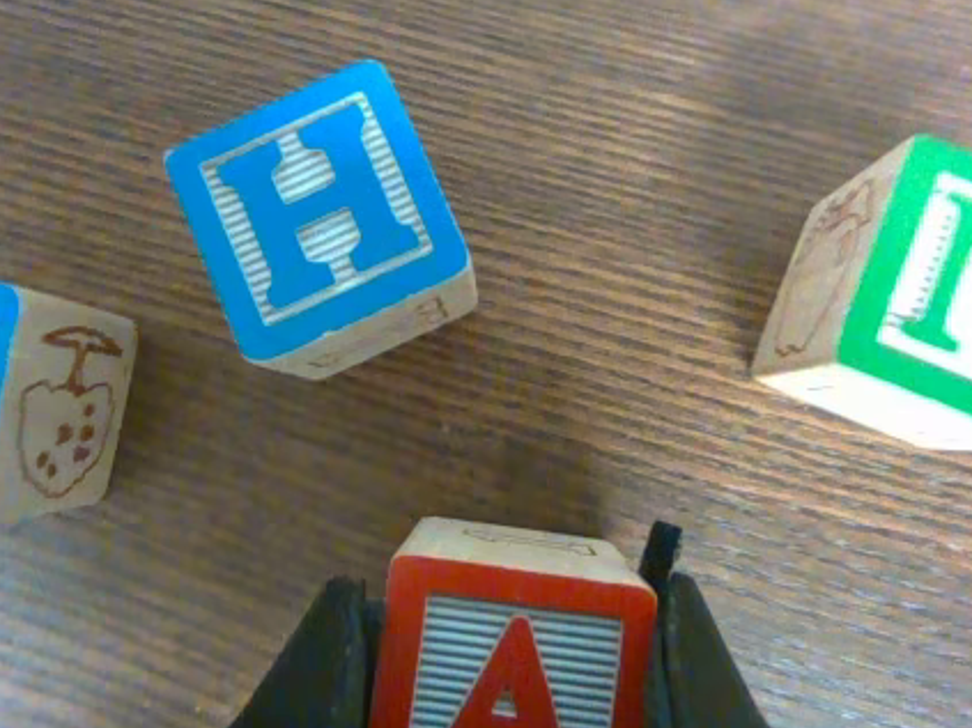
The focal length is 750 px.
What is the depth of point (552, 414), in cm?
11.6
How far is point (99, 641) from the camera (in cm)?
11.6
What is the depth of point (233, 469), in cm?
11.8
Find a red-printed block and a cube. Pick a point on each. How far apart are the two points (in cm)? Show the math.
Red-printed block: pixel (522, 605), depth ≈ 7.4 cm
Cube: pixel (945, 329), depth ≈ 8.5 cm
Difference across the image ≈ 5.6 cm
Depth difference = 8.5 − 7.4 = 1.1 cm
Straight-line distance = √(difference across the image² + depth difference²) = √(5.6² + 1.1²) = 5.7 cm
